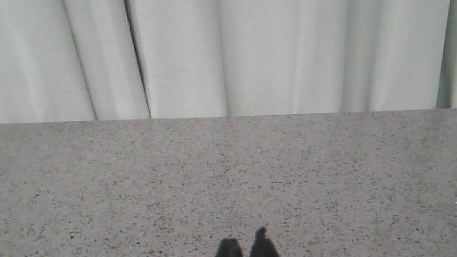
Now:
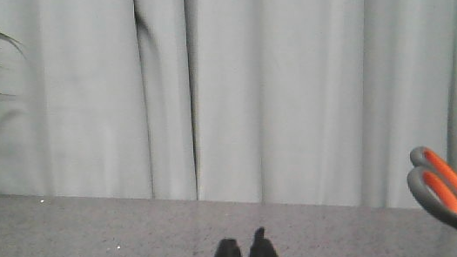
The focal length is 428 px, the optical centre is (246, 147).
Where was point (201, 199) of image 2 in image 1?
[154, 116]
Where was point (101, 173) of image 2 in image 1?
[24, 93]
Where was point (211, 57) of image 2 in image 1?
out of view
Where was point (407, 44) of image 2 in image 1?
out of view
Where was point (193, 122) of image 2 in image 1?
[131, 24]
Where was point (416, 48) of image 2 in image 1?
out of view
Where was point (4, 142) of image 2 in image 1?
out of view
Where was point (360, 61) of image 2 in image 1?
out of view
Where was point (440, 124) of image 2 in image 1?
[442, 8]
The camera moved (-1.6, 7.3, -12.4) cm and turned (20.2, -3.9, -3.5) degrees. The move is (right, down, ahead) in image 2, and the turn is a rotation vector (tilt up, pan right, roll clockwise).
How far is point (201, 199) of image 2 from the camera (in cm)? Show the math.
Same point in image 1: (154, 116)
Lens distortion: small
Without the rotation = (154, 116) rotated by (-20.2, 3.9, 3.5) degrees = (179, 265)
Disparity in y = 265 - 199 = 66 px
Pixels from centre = 265 - 147 = 118 px
Depth = (focal length × move down - pixels from centre × move ahead) / disparity = (428 × 7.3 - 118 × (-12.4)) / 66 = (3124.4 - (-1463.2)) / 66 = 4587.6 / 66 = 69.5 cm
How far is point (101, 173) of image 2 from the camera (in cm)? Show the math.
Same point in image 1: (24, 93)
Lens distortion: small
Without the rotation = (24, 93) rotated by (-20.2, 3.9, 3.5) degrees = (56, 233)
Disparity in y = 233 - 173 = 60 px
Pixels from centre = 233 - 147 = 86 px
Depth = (focal length × move down - pixels from centre × move ahead) / disparity = (428 × 7.3 - 86 × (-12.4)) / 60 = (3124.4 - (-1066.4)) / 60 = 4190.8 / 60 = 69.8 cm
